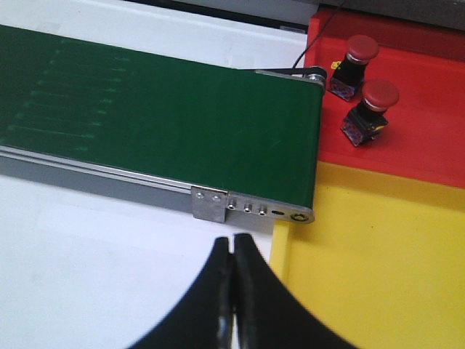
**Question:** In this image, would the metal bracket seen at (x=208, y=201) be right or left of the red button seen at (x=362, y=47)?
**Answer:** left

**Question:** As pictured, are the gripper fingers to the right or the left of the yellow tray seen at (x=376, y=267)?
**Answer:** left

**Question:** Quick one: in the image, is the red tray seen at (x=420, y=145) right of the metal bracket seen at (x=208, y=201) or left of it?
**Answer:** right

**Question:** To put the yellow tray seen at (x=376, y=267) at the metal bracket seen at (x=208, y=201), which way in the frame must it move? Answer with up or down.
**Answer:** up

